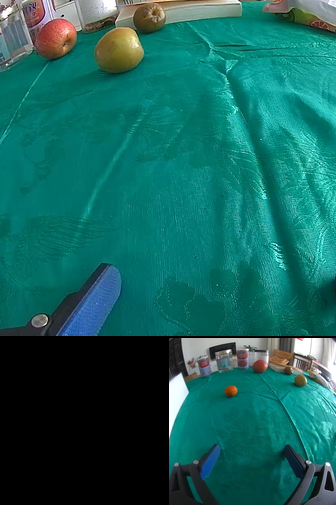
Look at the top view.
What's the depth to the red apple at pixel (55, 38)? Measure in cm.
32.5
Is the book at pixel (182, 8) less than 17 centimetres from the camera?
No.
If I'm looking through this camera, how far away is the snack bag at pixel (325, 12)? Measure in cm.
27.2
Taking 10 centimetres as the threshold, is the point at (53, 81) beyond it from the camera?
Yes.
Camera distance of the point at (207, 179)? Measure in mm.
144
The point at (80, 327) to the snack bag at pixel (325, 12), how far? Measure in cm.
43.7
